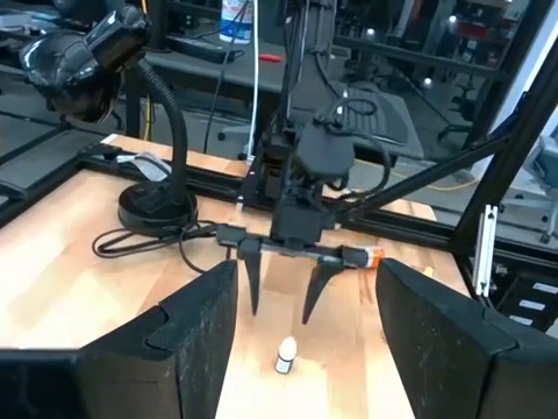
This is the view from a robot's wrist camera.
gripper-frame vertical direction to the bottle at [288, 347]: down
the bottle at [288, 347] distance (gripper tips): 32.7 cm
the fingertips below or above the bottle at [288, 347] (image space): above
